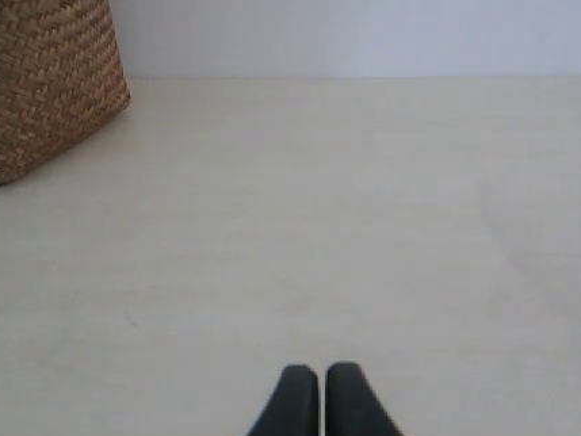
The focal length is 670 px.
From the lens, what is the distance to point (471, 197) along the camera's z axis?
482 millimetres

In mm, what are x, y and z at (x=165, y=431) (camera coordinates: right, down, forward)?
(-59, 102, 322)

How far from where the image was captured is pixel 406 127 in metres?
0.577

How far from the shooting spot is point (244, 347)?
36.5 cm

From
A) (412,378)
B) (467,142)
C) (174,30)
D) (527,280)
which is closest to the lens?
(412,378)

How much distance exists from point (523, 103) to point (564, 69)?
75 millimetres

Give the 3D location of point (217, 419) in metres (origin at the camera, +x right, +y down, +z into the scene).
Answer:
(-0.035, 0.098, 0.326)

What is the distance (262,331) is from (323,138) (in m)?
0.235

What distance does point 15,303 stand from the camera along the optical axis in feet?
1.318

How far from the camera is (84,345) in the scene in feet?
1.217

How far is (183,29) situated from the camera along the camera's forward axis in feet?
2.114

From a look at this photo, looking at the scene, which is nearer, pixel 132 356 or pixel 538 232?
pixel 132 356

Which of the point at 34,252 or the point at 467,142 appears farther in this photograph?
the point at 467,142

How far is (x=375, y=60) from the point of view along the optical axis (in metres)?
0.650

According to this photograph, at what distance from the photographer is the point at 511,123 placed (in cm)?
57.6

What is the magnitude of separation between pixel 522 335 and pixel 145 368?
0.205m

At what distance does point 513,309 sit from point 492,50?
34.0 centimetres

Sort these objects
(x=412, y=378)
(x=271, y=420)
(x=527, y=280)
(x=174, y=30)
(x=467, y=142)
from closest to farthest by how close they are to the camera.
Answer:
(x=271, y=420) → (x=412, y=378) → (x=527, y=280) → (x=467, y=142) → (x=174, y=30)

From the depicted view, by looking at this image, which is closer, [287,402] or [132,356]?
[287,402]

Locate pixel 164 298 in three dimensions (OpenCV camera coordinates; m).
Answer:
(-0.075, 0.048, 0.401)

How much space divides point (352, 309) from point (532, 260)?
0.124 meters

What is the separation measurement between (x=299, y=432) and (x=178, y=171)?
44.9 cm

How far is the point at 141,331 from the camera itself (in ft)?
1.241
